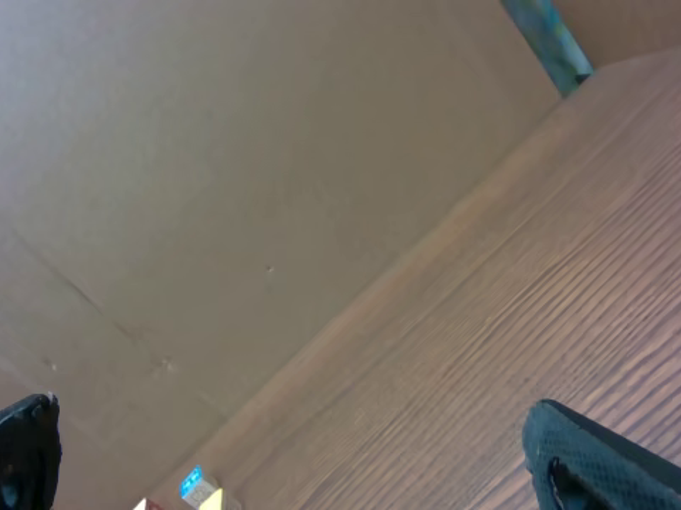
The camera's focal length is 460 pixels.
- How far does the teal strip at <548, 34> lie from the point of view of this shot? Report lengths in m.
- approx. 0.681 meters
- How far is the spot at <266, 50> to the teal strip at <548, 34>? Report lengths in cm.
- approx. 41.4 centimeters
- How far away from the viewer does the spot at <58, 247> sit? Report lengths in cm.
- approx. 54.6 centimeters
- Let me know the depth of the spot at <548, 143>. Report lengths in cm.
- approx. 59.6 centimeters
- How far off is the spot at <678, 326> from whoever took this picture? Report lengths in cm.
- approx. 29.2 centimeters
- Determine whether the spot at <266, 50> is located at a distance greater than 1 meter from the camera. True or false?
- false
